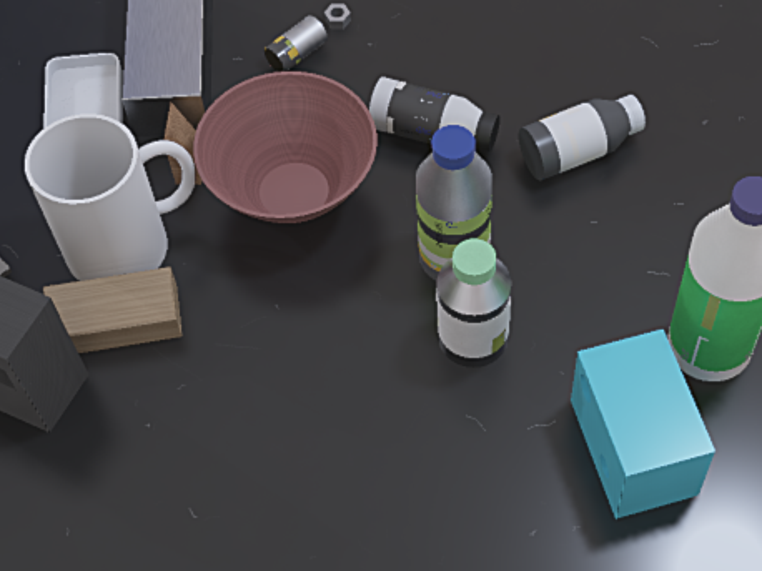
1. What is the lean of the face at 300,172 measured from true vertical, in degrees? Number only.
89
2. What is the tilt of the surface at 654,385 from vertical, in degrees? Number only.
90
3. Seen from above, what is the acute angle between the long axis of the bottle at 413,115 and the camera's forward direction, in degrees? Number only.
65
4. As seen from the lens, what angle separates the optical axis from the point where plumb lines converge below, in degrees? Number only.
32
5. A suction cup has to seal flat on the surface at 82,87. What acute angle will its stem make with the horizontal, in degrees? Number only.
90
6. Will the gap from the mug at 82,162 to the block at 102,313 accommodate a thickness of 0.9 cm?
No
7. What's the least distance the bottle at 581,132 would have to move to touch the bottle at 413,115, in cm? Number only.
1.9
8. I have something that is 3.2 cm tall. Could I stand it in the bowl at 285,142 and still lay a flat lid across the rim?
Yes
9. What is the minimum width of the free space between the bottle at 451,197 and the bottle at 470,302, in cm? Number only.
2.1
